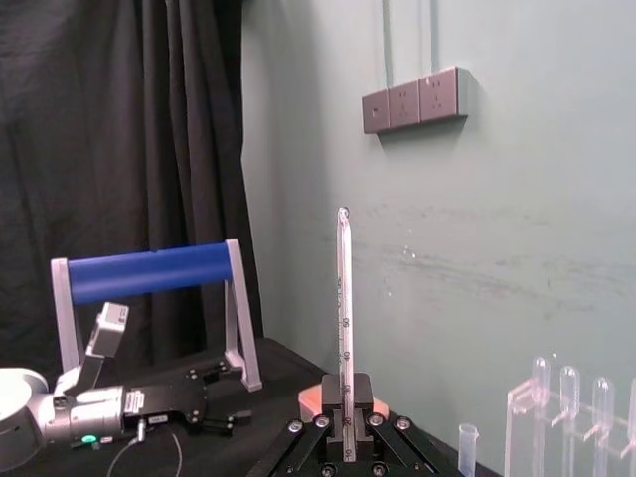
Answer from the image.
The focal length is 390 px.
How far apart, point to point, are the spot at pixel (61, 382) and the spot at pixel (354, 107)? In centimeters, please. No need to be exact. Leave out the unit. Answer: 85
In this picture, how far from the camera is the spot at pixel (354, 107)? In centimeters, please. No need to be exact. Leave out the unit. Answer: 100
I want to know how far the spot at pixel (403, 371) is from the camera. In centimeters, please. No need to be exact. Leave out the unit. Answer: 100
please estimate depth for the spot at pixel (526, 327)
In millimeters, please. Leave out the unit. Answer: 710
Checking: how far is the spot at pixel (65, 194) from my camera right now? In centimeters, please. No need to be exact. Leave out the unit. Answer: 118
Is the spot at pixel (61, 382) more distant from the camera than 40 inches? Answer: No.
